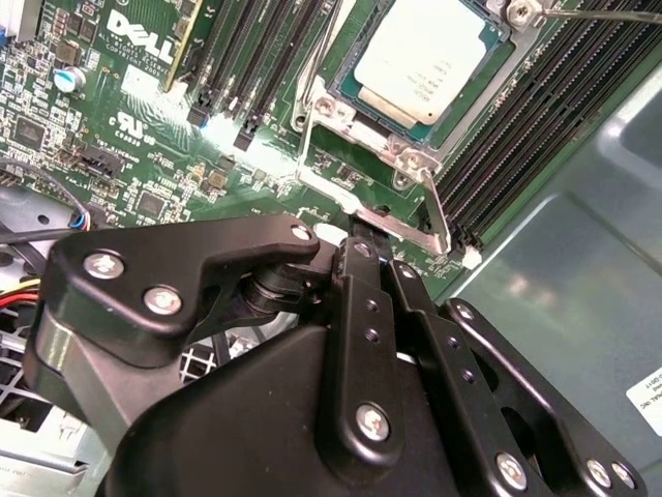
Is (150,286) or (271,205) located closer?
(150,286)

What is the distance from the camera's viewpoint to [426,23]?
0.157 meters

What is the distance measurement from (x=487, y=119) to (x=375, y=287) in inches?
4.73

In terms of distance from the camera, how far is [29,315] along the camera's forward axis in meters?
0.187

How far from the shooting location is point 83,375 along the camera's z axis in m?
0.067

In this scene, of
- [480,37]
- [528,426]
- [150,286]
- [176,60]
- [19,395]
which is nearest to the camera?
[150,286]

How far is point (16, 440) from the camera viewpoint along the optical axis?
0.577ft

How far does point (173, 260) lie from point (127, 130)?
0.130 meters

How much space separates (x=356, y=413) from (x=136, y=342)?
0.037 m

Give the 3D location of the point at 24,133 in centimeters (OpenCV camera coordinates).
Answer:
(-13.6, -5.1, 18.1)

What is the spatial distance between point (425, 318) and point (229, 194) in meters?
0.131

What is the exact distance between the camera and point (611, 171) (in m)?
0.174

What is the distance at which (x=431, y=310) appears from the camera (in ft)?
0.376

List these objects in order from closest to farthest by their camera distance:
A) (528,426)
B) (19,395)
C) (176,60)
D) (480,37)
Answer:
(528,426)
(176,60)
(480,37)
(19,395)

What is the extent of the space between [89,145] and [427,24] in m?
0.156

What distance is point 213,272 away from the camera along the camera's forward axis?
0.292 ft

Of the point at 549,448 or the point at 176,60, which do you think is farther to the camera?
the point at 176,60

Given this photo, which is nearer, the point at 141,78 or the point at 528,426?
the point at 528,426

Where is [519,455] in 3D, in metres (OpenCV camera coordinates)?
(0.033, 0.037, 0.071)

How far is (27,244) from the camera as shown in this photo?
19.7 cm

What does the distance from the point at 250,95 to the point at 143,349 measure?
0.134 metres

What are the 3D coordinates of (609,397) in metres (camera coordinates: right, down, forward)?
(0.094, 0.050, 0.136)

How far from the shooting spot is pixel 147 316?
0.066m
